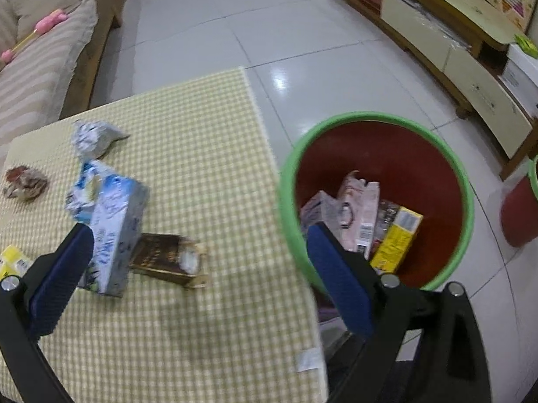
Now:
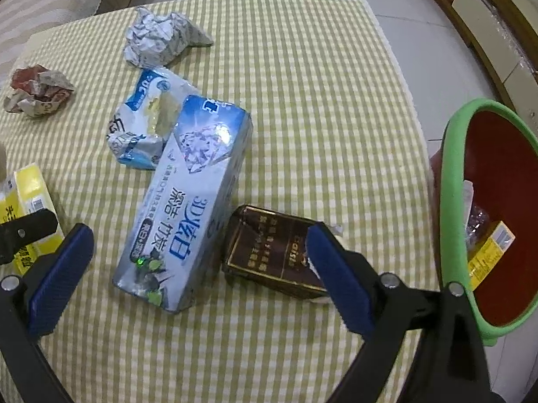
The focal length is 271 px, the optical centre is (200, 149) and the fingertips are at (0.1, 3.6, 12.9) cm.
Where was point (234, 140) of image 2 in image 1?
[129, 197]
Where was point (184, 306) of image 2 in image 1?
[111, 291]
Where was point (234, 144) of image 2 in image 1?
[129, 200]
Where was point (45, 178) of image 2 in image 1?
[36, 238]
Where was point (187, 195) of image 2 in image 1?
[106, 230]
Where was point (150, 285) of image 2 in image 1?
[90, 281]
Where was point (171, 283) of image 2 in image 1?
[101, 278]
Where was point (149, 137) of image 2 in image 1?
[88, 203]
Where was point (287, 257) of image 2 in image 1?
[166, 259]
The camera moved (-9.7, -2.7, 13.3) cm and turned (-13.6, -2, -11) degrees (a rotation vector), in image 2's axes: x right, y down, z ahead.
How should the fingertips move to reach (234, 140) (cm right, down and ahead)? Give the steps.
In image 1: (129, 197)
Lens distortion: small
Corrected for the turn = (129, 197) rotated by (13.6, 2, 11) degrees = (138, 119)
Parallax in x = 138 - 234 = -96 px
Pixels from centre = 138 - 200 = -62 px
Depth = (focal length * move right - pixels from centre * move ahead) / parallax = (271 * (-9.7) - (-62) * 13.3) / (-96) = (-2628.7 - (-824.6)) / (-96) = -1804.1 / (-96) = 18.8 cm
Right of the camera = (x - centre x) * depth / focal length = (234 - 200) * 18.8 / 271 = 2.4 cm
Down from the camera = (y - centre y) * depth / focal length = (140 - 149) * 18.8 / 271 = -0.6 cm
Offset = (right, down, depth) - fingertips = (2.4, -0.6, 18.8) - (0.1, 3.6, 12.9) = (2.3, -4.2, 5.9) cm
Between the fingers? no
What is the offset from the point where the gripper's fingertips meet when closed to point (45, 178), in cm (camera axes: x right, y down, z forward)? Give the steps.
In image 1: (36, 238)
Lens distortion: too large to triangulate
Depth by eye: about 24.0 cm
Right of the camera: about -15.6 cm
Down from the camera: about 2.9 cm
Offset = (right, down, depth) - fingertips = (-15.6, 2.9, 24.0) - (0.1, 3.6, 12.9) = (-15.7, -0.7, 11.1) cm
Between the fingers? no
